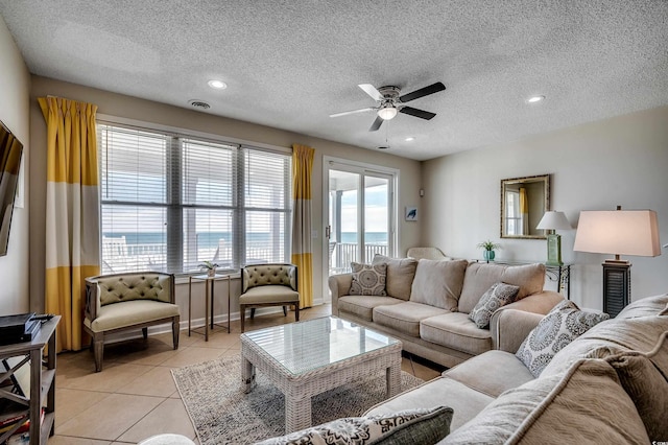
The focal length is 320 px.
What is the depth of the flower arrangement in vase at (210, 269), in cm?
372.7
